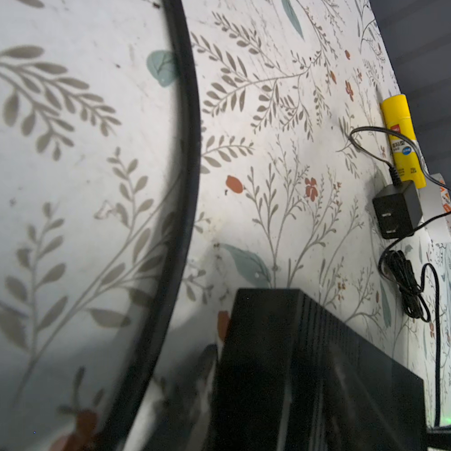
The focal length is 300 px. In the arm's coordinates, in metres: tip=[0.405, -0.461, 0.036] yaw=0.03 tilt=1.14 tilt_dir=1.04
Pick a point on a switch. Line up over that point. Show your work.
Switch: pixel (305, 367)
Spot straight below the gripper: (266, 364)
Offset right in the image ≈ 0.004 m
Offset up in the image ≈ -0.001 m
Image right, in the arm's axes = (cos(yaw), sin(yaw)) = (cos(0.03), sin(0.03)) = (1.000, 0.030)
Image up, in the arm's axes = (-sin(yaw), cos(yaw)) = (-0.030, 1.000)
Move = offset right · image right + offset up · image up = 0.004 · (1.000, 0.030) + (-0.001) · (-0.030, 1.000) = (0.004, -0.001) m
Goal = tip + move = (0.405, -0.461) + (0.004, -0.001) = (0.409, -0.462) m
Length of the move = √(0.004² + (-0.001)²) = 0.004 m
Lined up to begin with (within 0.02 m)? 0.004 < 0.02, so yes
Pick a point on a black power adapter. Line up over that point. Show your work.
Black power adapter: pixel (396, 209)
Spot straight below the gripper: (266, 364)
Offset right in the image ≈ 0.162 m
Offset up in the image ≈ 0.092 m
Image right, in the arm's axes = (cos(yaw), sin(yaw)) = (cos(0.03), sin(0.03)) = (1.000, 0.030)
Image up, in the arm's axes = (-sin(yaw), cos(yaw)) = (-0.030, 1.000)
Move = offset right · image right + offset up · image up = 0.162 · (1.000, 0.030) + 0.092 · (-0.030, 1.000) = (0.159, 0.097) m
Goal = tip + move = (0.405, -0.461) + (0.159, 0.097) = (0.564, -0.364) m
Length of the move = √(0.159² + 0.097²) = 0.186 m
Lined up to begin with (within 0.02 m)? 0.186 ≥ 0.02, so no
